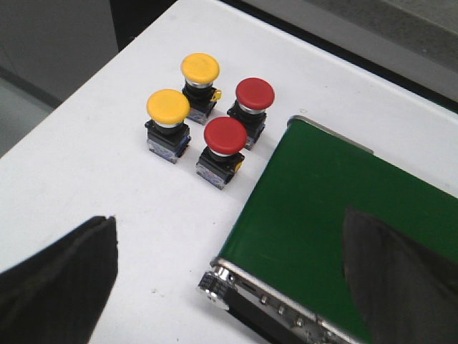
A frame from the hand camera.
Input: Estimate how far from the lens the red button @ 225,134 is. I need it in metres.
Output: Approximately 0.31 m.
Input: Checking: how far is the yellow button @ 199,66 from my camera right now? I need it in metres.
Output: Approximately 0.34 m.
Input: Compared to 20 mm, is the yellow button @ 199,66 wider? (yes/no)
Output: Yes.
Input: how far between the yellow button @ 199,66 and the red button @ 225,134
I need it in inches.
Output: Approximately 3 in.
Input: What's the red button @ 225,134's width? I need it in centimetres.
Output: Approximately 4 cm.
